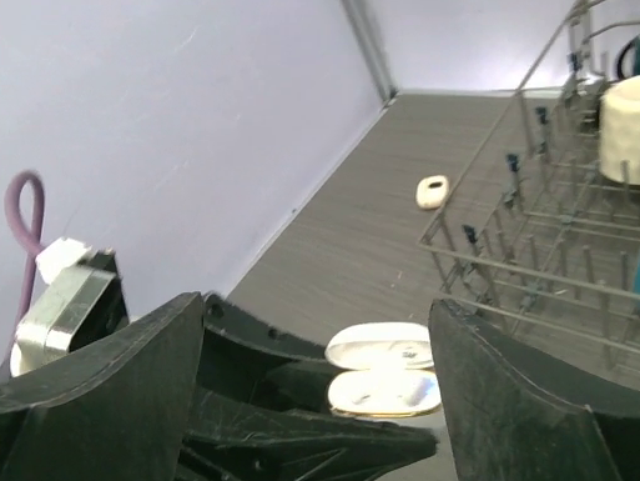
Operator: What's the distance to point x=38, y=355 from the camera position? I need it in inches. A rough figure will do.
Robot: It's 7in away.
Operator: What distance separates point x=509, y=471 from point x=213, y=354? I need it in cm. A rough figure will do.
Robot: Just about 18cm.
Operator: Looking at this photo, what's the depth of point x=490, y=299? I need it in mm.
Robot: It's roughly 530mm from the lens.
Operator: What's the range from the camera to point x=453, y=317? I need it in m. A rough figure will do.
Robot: Around 0.13m.
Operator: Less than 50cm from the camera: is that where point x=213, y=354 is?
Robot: yep
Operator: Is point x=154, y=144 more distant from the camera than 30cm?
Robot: yep
